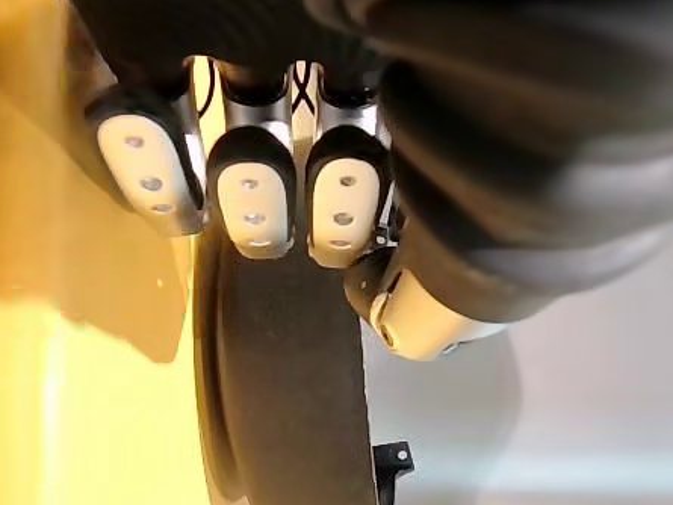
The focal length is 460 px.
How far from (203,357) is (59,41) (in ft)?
0.270

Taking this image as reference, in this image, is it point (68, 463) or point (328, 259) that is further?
point (328, 259)

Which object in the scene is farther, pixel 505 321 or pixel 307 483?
pixel 307 483

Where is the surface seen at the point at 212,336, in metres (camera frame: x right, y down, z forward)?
(-0.035, 0.024, 0.127)

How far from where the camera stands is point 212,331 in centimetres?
12.8

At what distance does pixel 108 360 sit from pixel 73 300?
1.5cm

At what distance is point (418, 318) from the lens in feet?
0.286

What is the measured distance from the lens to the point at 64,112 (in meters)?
0.083

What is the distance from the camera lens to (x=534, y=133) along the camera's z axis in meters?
0.054

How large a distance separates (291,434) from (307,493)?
2.0cm

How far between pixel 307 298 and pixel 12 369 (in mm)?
73

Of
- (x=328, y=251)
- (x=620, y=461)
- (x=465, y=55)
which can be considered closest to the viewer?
(x=465, y=55)

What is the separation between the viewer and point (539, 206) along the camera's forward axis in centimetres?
5.6

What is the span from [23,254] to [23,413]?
0.026 m

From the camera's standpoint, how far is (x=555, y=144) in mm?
53

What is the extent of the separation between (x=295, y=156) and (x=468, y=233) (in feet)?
0.299

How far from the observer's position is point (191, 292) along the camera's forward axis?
0.128 m

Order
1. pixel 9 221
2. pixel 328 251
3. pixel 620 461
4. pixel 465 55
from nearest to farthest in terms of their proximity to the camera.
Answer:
pixel 465 55 → pixel 9 221 → pixel 328 251 → pixel 620 461

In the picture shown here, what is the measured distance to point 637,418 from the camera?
0.668m

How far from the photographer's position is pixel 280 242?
0.364 feet

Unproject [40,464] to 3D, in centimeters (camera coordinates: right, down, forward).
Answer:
(-4.7, 3.3, 6.8)

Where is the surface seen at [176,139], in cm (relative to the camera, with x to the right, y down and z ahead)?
(-3.2, -2.3, 9.2)

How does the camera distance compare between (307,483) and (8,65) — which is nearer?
(8,65)
